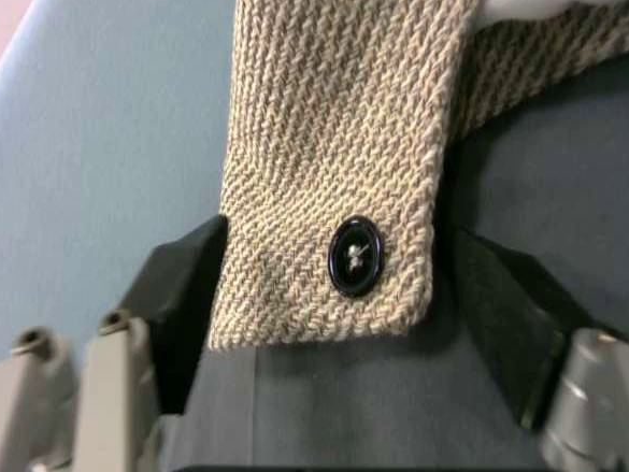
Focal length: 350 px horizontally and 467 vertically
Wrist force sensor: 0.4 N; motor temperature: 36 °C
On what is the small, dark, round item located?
On the knitted fabric.
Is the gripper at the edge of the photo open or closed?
It is open.
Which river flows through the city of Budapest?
The Danube flows through Budapest.
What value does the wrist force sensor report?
The wrist force sensor reports 0.4 N.
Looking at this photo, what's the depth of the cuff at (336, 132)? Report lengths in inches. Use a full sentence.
By my estimate, the cuff at (336, 132) is 5.8 inches from the camera.
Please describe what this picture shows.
A piece of beige knitted fabric with a black button lies on a dark surface, with the fingers of a gripper visible on either side.
